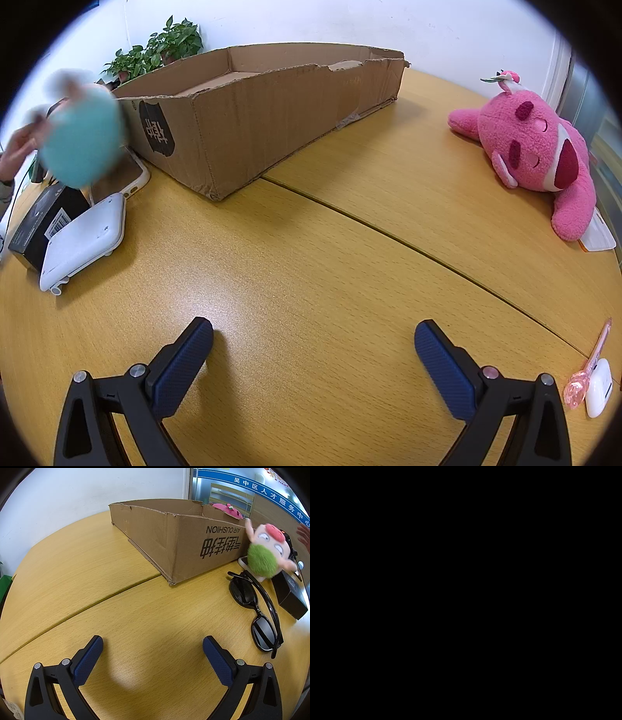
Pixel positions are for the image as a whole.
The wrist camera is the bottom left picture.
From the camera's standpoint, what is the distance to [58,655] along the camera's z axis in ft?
0.321

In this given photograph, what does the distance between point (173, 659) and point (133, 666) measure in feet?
0.126

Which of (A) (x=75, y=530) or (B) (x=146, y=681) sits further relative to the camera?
(A) (x=75, y=530)

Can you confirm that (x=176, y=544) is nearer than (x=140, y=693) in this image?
No

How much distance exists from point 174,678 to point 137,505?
1.498 feet

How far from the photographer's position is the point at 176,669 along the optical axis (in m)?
0.098

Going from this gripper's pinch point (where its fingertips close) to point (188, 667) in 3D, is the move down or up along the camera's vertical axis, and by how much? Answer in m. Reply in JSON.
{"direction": "down", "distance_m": 0.028}

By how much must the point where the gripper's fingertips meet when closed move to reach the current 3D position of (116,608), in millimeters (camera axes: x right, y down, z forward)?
(-43, -26, 7)

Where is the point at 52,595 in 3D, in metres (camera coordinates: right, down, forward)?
(-0.175, -0.011, 0.152)

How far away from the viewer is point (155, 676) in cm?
9.4

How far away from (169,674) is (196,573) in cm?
13.3

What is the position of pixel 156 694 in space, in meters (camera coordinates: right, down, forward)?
(0.003, 0.083, 0.083)

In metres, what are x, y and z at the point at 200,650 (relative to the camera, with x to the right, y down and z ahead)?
(0.048, 0.049, 0.108)

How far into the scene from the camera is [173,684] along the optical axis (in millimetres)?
89

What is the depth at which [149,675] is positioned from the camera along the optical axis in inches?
3.74

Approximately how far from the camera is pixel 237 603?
0.142 m

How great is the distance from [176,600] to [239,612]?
0.302 ft

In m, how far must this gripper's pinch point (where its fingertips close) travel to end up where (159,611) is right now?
0.026

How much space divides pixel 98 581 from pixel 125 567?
48 mm

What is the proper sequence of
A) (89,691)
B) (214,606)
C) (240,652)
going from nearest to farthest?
(89,691), (240,652), (214,606)

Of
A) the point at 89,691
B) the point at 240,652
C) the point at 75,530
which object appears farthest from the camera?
the point at 75,530

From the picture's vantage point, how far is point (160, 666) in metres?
0.100

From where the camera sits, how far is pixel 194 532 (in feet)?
0.325

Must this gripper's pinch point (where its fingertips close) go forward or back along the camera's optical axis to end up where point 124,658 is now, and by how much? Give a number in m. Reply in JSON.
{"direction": "back", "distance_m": 0.026}

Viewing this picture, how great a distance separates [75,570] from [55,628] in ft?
0.396

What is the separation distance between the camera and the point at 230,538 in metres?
0.131
